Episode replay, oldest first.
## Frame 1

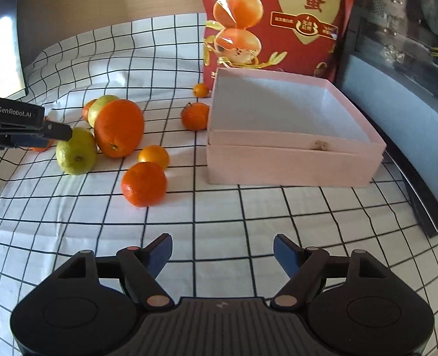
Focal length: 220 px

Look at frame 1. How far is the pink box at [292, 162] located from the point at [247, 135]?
2.2 in.
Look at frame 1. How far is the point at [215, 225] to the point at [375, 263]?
5.8 in.
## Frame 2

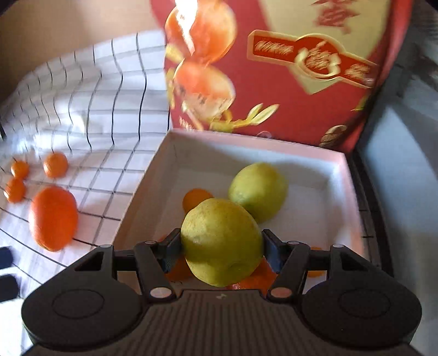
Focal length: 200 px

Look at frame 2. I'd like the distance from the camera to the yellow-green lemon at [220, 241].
4.2 in.
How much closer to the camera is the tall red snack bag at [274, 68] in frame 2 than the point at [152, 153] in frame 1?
2.8 in.
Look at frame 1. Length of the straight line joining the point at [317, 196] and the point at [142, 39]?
17.5 in.
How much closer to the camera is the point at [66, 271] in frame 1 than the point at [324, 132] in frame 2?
4.9 in.
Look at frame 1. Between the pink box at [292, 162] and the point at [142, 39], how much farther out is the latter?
6.6 in.
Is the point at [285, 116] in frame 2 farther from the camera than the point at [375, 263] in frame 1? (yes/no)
Yes.
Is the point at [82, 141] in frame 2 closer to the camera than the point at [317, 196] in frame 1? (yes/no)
No.
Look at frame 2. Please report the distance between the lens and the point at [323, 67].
5.5 in.
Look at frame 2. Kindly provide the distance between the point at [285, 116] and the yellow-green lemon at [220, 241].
5.6 in.
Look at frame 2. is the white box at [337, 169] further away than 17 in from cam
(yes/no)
No.
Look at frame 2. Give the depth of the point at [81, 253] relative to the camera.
7.6 in.
